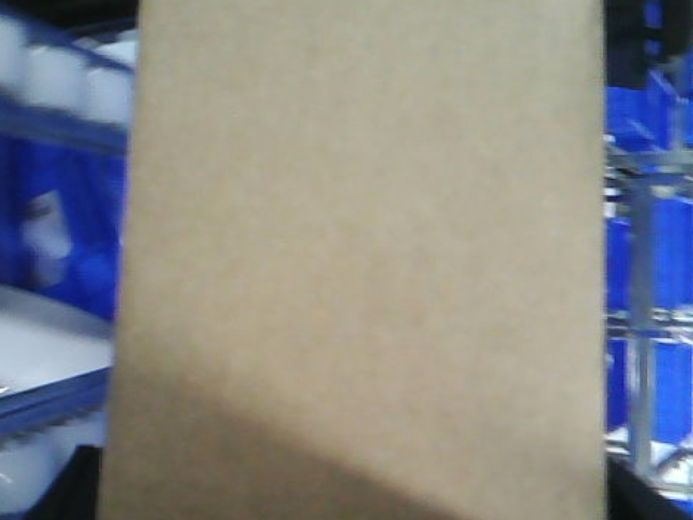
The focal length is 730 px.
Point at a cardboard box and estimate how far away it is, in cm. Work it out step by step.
Location: (361, 318)
Opposite edges: (118, 317), (603, 317)
Apparent size = 603 − 118 = 485 px
True size ≈ 5.6 cm
Distance = focal length × true size ÷ apparent size = 730 × 5.6 ÷ 485 = 8.4 cm
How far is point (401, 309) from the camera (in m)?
0.084
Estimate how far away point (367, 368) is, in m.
0.084
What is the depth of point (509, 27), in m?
0.089
